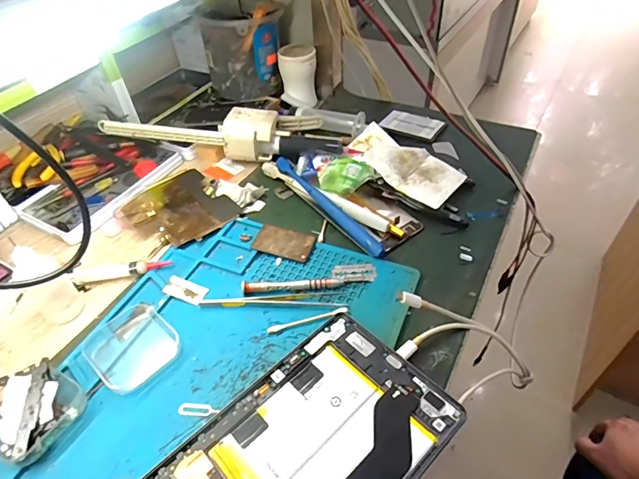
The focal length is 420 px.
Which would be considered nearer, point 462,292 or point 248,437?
point 248,437

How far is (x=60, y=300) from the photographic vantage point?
15.61 inches

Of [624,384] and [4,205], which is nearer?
[4,205]

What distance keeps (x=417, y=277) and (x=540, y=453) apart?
33.29 inches

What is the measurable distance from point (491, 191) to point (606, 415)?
34.11 inches

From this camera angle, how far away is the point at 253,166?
1.790 feet

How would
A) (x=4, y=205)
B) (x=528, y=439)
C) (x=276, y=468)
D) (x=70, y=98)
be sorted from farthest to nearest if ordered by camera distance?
(x=528, y=439), (x=70, y=98), (x=4, y=205), (x=276, y=468)

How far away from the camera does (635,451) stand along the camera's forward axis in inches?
19.39

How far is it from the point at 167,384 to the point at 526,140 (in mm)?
525

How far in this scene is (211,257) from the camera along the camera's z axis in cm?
43.2

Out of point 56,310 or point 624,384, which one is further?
point 624,384

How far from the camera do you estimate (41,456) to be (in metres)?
0.301

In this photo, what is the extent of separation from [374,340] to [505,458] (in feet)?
2.827

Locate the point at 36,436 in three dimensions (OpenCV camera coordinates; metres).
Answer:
(-0.201, 0.140, 0.301)

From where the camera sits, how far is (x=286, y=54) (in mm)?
607

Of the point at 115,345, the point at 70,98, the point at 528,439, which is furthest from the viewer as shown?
the point at 528,439

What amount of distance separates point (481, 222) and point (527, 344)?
103.4 centimetres

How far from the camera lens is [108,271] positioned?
41.8 centimetres

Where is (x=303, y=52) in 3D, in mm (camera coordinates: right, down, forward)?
(-23, -265, 600)

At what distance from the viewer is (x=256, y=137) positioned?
513 mm

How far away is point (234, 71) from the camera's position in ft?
1.999

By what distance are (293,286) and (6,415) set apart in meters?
0.235

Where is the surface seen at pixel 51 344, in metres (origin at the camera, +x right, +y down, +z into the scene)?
(-0.236, 0.092, 0.374)
